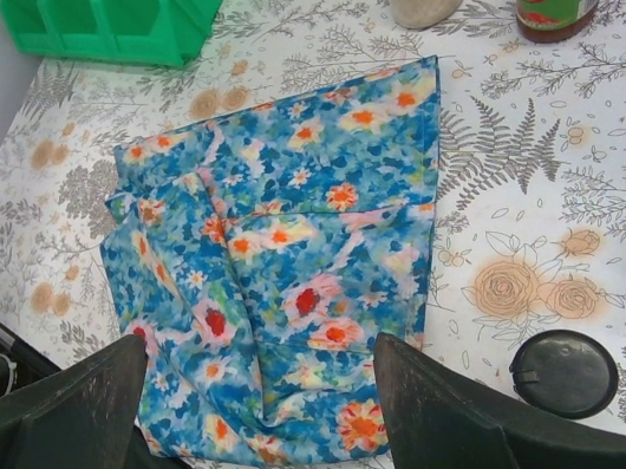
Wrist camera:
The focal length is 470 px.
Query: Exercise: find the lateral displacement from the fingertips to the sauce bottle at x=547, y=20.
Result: Close to 8.2 inches to the right.
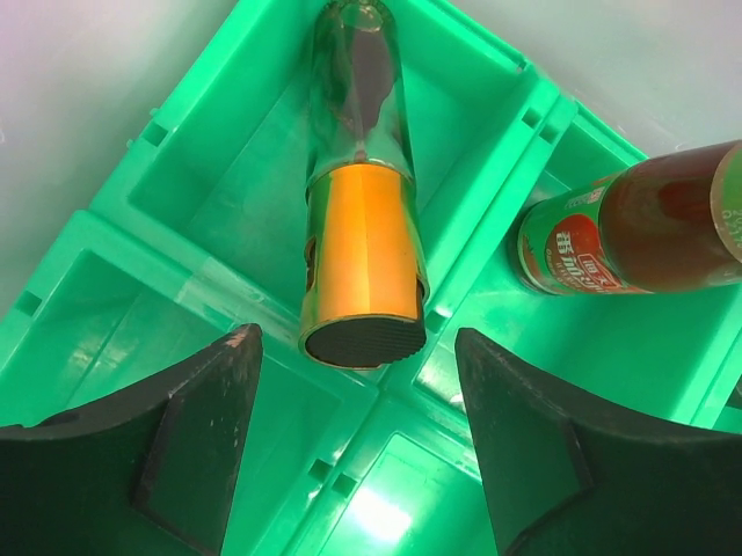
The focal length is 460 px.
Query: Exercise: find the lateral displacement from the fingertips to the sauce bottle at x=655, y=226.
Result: Close to 4.0 inches to the right.
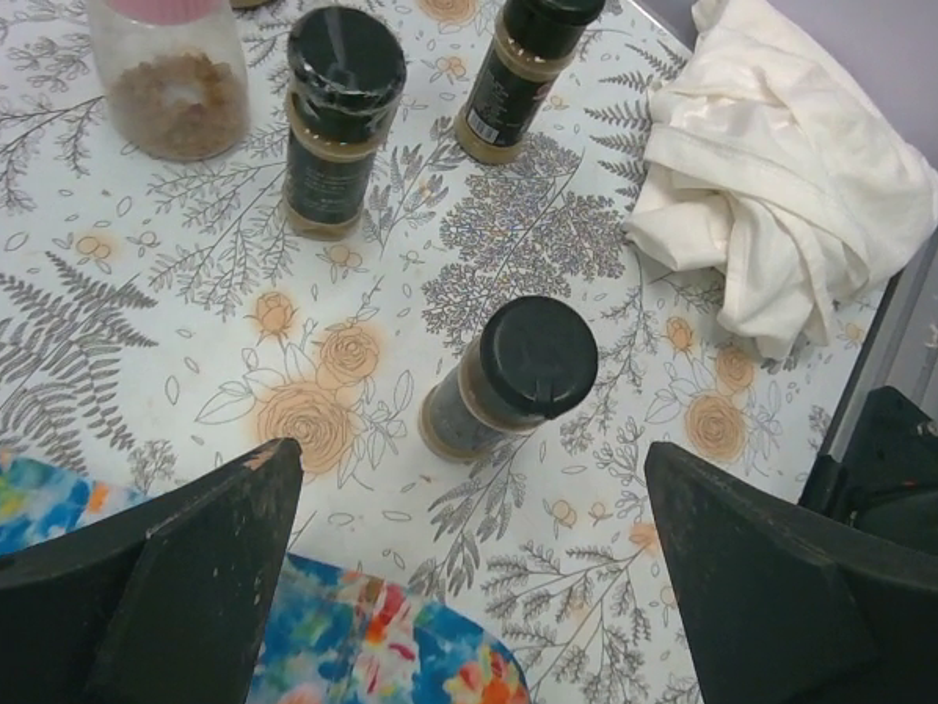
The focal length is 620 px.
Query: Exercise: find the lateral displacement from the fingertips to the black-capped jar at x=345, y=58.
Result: Close to 1.8 inches to the left.
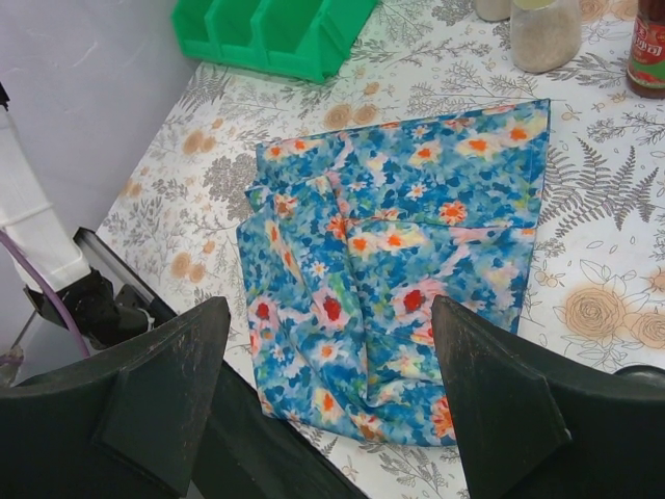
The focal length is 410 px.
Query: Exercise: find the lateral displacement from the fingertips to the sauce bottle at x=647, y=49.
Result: Close to 9.6 inches to the right.
